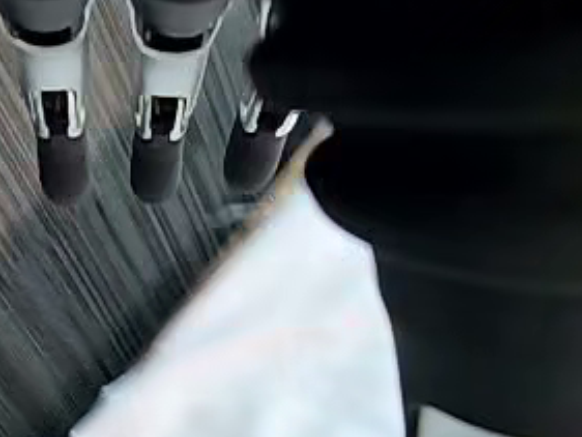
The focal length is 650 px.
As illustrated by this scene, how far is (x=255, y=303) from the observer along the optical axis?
459 mm

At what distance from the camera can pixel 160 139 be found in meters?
0.170

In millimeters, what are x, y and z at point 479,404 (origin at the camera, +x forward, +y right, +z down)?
(68, 19, 19)

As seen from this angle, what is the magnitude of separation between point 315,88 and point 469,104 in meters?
0.014

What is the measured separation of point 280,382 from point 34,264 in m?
0.406

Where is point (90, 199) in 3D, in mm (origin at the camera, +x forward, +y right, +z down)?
(739, -233, -25)

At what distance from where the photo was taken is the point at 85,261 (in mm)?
742

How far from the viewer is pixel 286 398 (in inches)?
15.19

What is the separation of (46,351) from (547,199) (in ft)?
2.404

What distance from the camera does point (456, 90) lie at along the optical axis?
57mm

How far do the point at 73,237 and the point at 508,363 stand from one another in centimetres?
71.4

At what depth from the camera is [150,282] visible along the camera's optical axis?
82.9cm

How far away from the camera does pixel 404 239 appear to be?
64mm

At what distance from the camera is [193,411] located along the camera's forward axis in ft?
1.290

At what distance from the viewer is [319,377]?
393 mm

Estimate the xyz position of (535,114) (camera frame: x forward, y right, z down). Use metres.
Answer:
(0.056, 0.018, -0.007)
